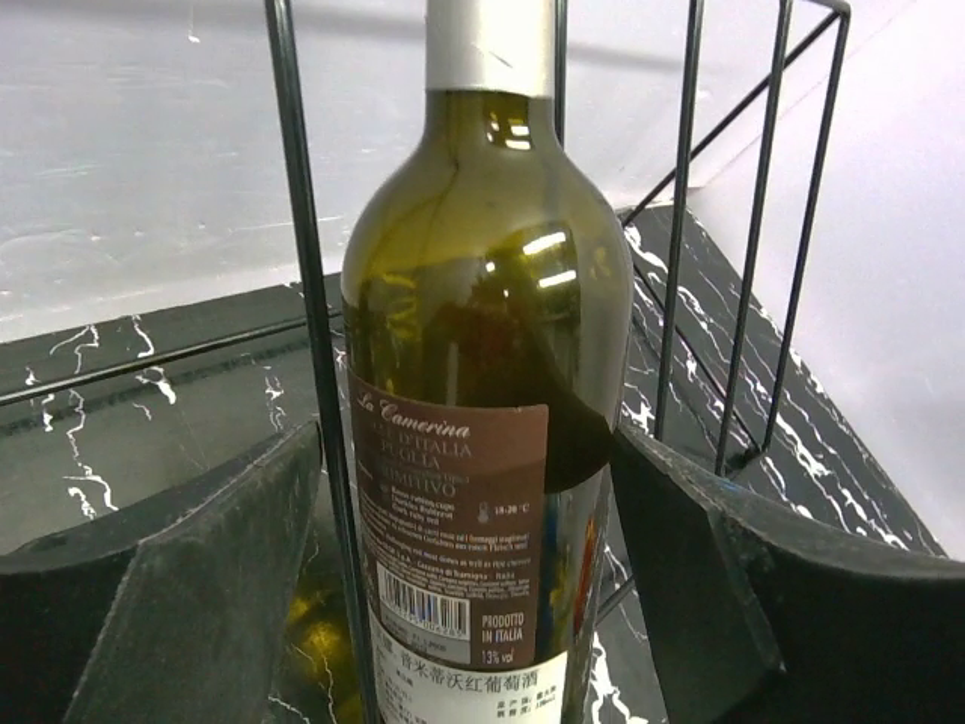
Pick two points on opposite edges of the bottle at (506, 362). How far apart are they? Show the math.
Physical size: about 6.4 cm
Edge pixels: (349, 362), (624, 362)
Size in pixels = 624 - 349 = 275 px
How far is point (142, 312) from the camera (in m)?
0.261
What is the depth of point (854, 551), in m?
0.076
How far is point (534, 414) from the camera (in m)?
0.124
